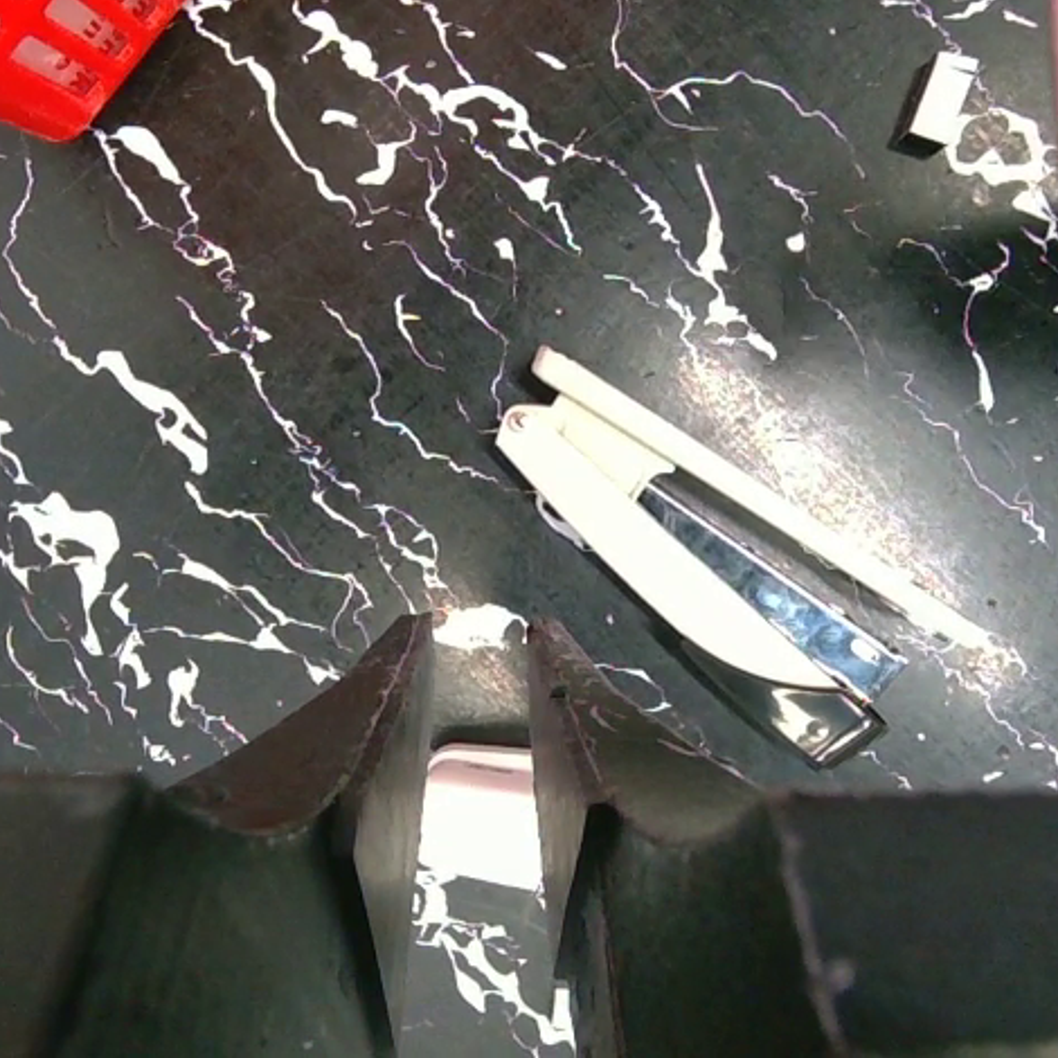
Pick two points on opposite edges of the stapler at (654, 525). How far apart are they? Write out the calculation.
Physical size ~ 13.7 cm
Opposite edges: (505, 419), (883, 687)
Apparent size = sqrt((883 - 505)**2 + (687 - 419)**2) = 463 px
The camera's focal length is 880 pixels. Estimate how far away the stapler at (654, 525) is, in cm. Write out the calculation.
Depth = focal length * physical size / apparent size = 880 * 13.7 / 463 = 26.0 cm
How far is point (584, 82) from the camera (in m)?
0.273
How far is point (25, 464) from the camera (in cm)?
29.8
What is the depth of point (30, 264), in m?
0.292
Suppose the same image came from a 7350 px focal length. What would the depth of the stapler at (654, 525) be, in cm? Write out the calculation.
Depth = focal length * physical size / apparent size = 7350 * 13.7 / 463 = 217.5 cm
